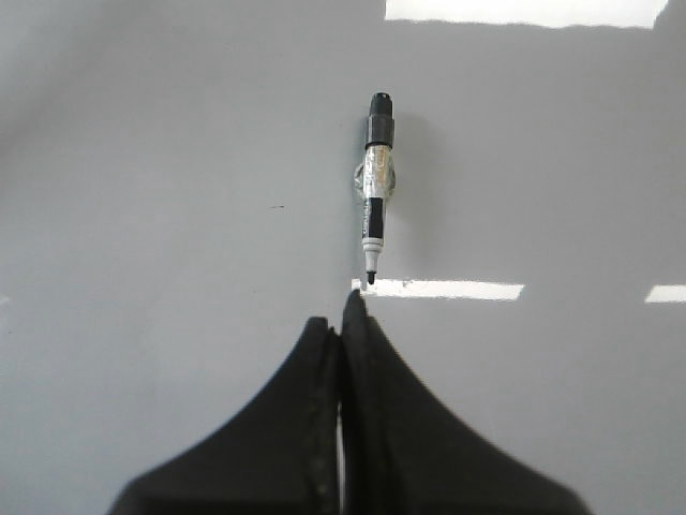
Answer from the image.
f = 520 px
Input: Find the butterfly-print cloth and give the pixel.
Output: not in view
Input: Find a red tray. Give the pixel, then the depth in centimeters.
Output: no red tray in view
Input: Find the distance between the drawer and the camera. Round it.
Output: no drawer in this image
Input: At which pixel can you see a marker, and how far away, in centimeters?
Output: <375, 182>, 36 cm
